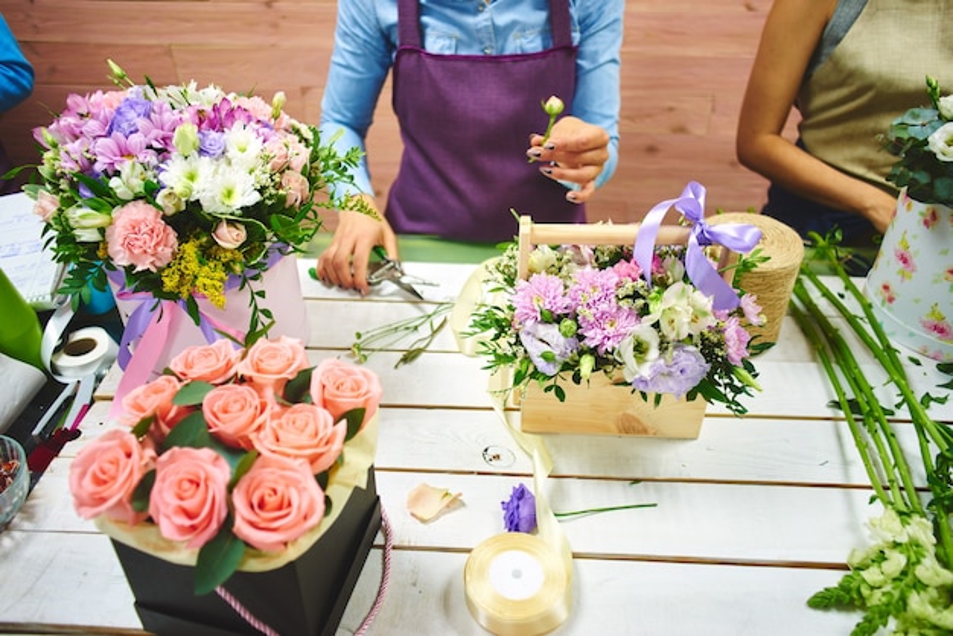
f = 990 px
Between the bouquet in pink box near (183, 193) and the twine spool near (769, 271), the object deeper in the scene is the twine spool.
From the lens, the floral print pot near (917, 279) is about 110.2cm away.
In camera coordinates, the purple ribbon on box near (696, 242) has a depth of 91.9cm.
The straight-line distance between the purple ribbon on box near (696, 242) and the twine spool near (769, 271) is 16.1cm.
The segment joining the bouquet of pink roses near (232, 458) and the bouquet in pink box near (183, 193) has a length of 26.9cm.
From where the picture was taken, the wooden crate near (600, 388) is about 99.2cm away.
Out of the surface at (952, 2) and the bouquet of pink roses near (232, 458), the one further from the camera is the surface at (952, 2).
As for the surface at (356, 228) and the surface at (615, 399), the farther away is the surface at (356, 228).
